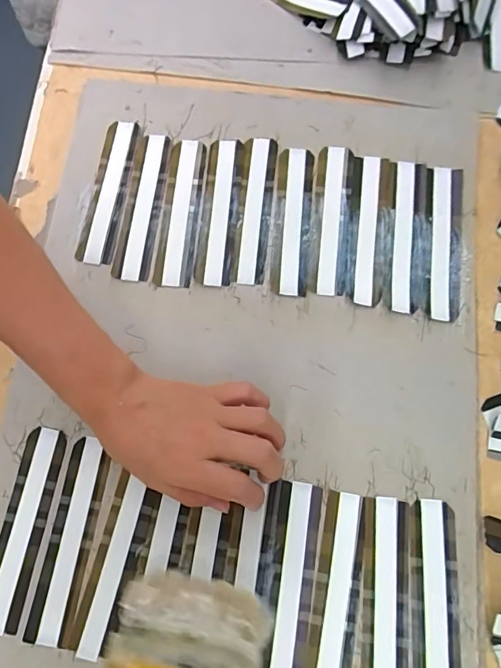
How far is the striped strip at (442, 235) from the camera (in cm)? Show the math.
Edges: (447, 168), (442, 321)
Physical size ≈ 13.2 cm
Size in the image = √((447 - 442)² + (321 - 168)²) = 153 px
Focal length ≈ 460 px
Depth = focal length × physical size / size in the image = 460 × 13.2 / 153 = 39.7 cm
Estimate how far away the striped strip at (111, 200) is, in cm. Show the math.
Edges: (131, 123), (87, 263)
Physical size ≈ 13.5 cm
Size in the image = √((131 - 87)² + (263 - 123)²) = 147 px
Depth = focal length × physical size / size in the image = 460 × 13.5 / 147 = 42.2 cm
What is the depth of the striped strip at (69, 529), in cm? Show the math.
Edges: (92, 437), (38, 645)
Physical size ≈ 15.9 cm
Size in the image = √((92 - 38)² + (645 - 437)²) = 215 px
Depth = focal length × physical size / size in the image = 460 × 15.9 / 215 = 34.0 cm
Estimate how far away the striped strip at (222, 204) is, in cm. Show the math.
Edges: (228, 140), (211, 286)
Physical size ≈ 13.1 cm
Size in the image = √((228 - 211)² + (286 - 140)²) = 147 px
Depth = focal length × physical size / size in the image = 460 × 13.1 / 147 = 41.0 cm
